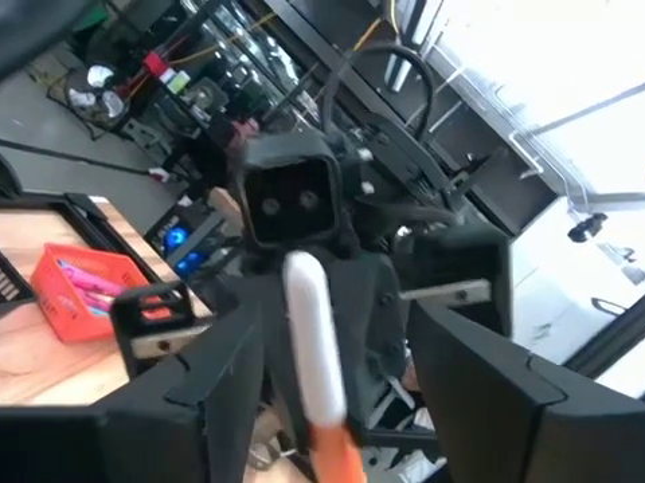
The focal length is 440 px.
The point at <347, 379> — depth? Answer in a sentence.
From the viewpoint of this photo, the point at <347, 379> is 4.9 inches away.
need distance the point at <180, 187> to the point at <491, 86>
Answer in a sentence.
Measured in 3D, the distance from the point at <180, 187> to the point at <491, 86> is 123.5 inches.
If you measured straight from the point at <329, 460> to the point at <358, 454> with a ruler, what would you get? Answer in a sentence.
From the point at <329, 460> to the point at <358, 454> it is 0.3 inches.
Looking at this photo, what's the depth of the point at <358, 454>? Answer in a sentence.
The distance between the camera and the point at <358, 454> comes out to 4.7 inches.
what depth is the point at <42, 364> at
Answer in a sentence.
Judging by eye, the point at <42, 364> is 16.6 inches from the camera.
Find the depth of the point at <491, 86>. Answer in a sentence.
The point at <491, 86> sits 162.6 inches from the camera.
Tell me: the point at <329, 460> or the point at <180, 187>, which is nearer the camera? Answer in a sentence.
Depth-wise, of the point at <329, 460> and the point at <180, 187>, the nearer is the point at <329, 460>.
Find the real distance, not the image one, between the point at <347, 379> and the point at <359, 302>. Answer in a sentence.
As the crow flies, the point at <347, 379> to the point at <359, 302> is 1.6 inches.
